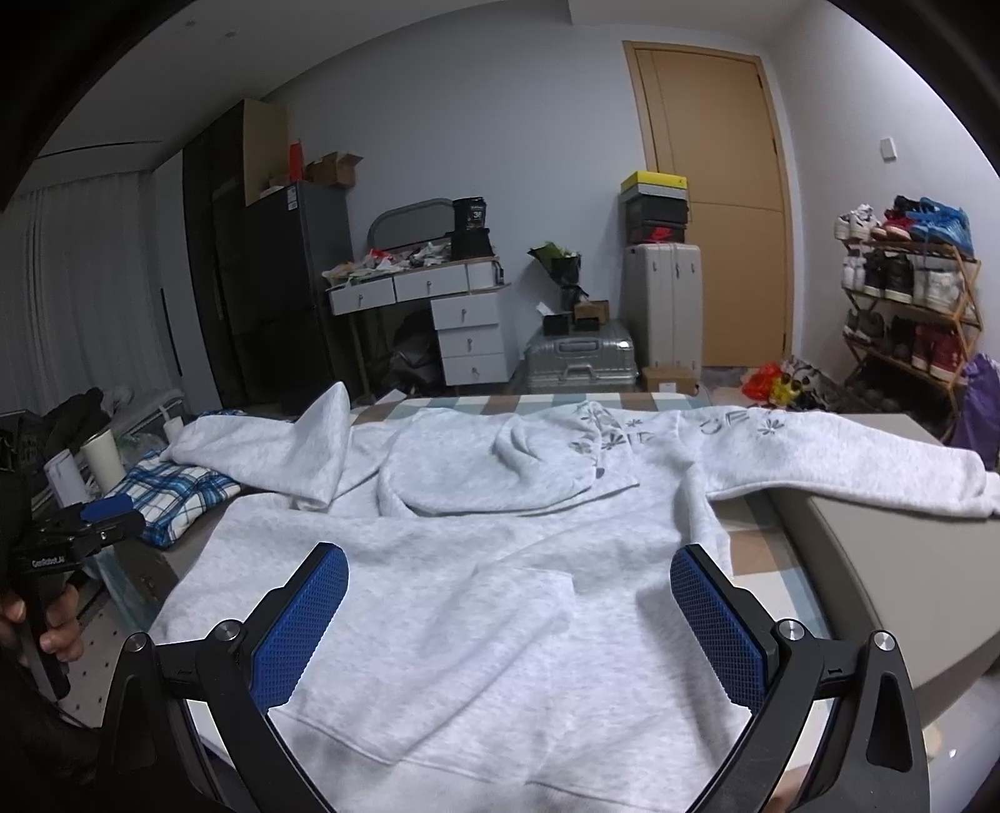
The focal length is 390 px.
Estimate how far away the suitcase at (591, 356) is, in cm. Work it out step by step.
Real span ≈ 42.7 cm
Endpoints: (525, 359), (634, 355)
Span in pixels = √((634 - 525)² + (359 - 355)²) = 109 px
Depth = focal length × real span / span in pixels = 390 × 42.7 / 109 = 152.8 cm
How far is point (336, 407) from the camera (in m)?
0.451
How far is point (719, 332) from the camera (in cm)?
185.1
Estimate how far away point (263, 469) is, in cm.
39.5
